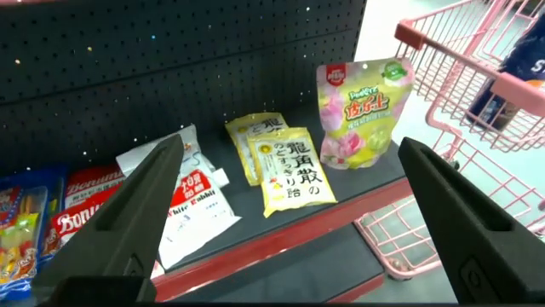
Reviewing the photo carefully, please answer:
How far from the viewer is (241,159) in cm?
56.4

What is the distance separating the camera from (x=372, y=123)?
1.666 feet

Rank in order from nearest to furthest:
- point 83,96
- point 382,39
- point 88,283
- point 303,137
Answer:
point 88,283 → point 83,96 → point 303,137 → point 382,39

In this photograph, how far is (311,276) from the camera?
32.06 inches

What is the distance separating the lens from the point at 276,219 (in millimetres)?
480

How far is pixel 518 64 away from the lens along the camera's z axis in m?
0.43

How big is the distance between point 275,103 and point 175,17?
282mm

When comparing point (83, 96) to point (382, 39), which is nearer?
point (83, 96)

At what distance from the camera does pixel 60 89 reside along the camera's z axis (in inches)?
18.12

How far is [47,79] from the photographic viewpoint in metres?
0.44

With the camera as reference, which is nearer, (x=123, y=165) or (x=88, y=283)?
(x=88, y=283)

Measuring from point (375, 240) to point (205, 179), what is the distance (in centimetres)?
66.4

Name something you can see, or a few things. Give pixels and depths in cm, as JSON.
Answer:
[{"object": "white bag", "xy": [192, 200], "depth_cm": 46.6}]

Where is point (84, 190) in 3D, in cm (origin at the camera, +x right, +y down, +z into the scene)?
(-34.2, 5.7, 51.1)

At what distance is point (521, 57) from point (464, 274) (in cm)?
50.3

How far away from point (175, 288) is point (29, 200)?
29.8 centimetres

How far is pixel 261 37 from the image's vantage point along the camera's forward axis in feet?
1.79

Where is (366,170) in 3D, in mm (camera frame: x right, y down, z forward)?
(191, 21, 555)
